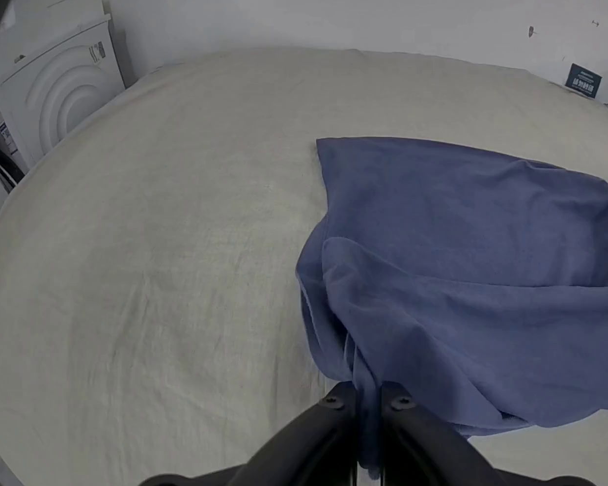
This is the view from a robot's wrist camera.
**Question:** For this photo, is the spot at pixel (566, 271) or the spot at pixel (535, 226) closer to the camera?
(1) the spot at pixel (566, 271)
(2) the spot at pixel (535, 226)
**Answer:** (1) the spot at pixel (566, 271)

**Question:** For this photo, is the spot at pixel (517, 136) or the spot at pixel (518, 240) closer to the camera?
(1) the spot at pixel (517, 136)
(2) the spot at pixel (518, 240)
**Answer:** (2) the spot at pixel (518, 240)

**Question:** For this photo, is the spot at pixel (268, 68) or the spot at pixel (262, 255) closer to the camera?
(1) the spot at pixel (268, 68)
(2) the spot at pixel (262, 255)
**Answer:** (2) the spot at pixel (262, 255)

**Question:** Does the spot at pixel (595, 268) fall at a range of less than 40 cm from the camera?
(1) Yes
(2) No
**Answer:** (1) Yes

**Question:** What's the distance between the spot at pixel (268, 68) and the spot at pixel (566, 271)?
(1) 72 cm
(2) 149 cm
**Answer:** (1) 72 cm

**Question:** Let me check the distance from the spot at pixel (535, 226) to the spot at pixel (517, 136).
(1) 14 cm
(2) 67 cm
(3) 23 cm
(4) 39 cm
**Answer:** (3) 23 cm

